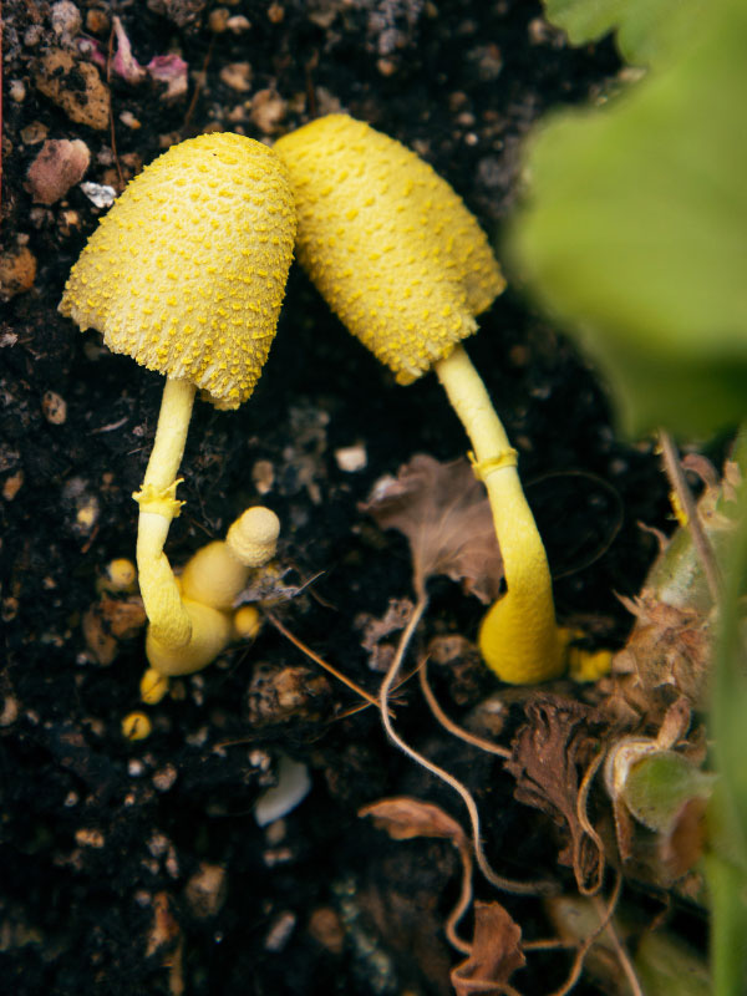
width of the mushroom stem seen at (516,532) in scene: 0.5 centimetres
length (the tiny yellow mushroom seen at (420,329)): 7.5 centimetres
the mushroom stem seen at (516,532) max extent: 4.3 centimetres
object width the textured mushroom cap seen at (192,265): 2.8 centimetres
